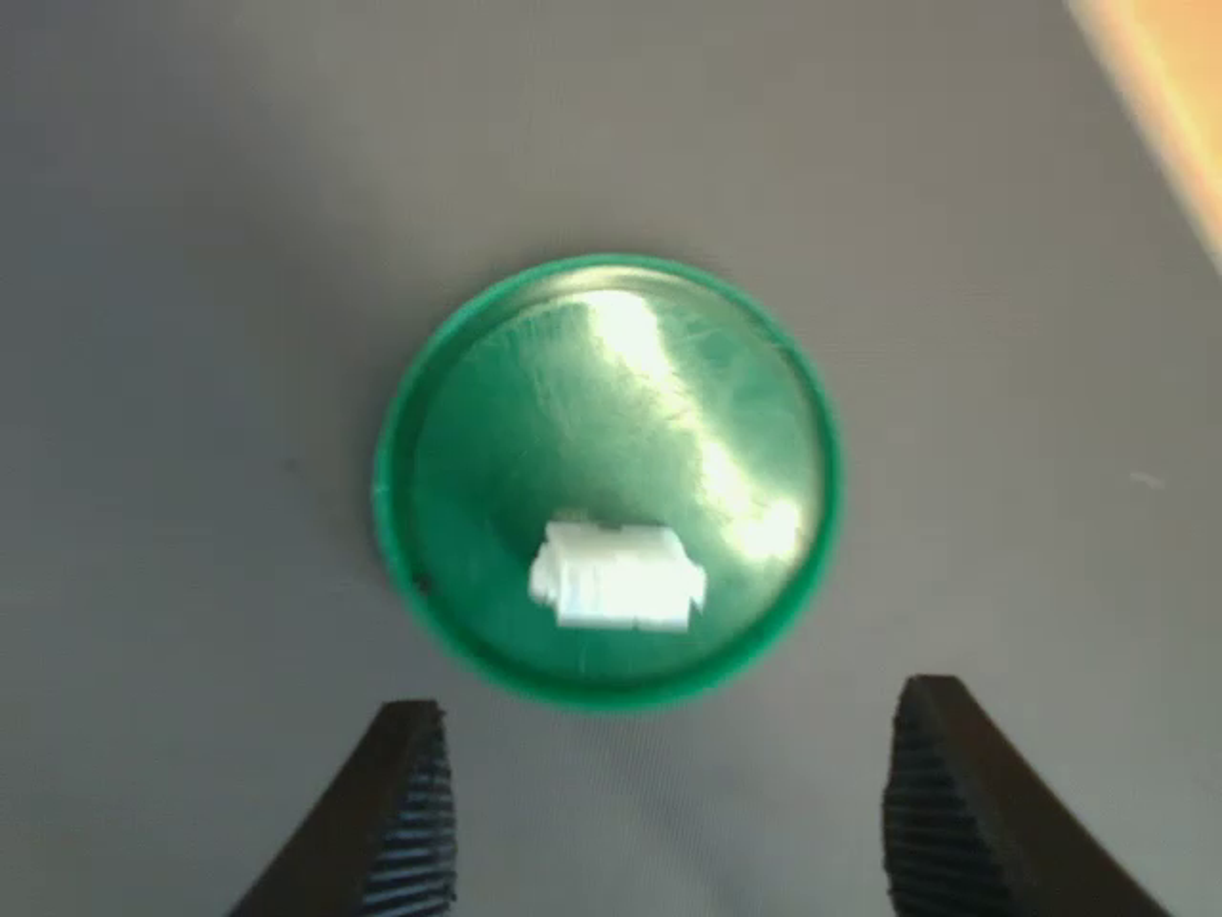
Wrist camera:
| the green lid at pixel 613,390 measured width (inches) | 3.4 |
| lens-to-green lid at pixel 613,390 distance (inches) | 8.3 |
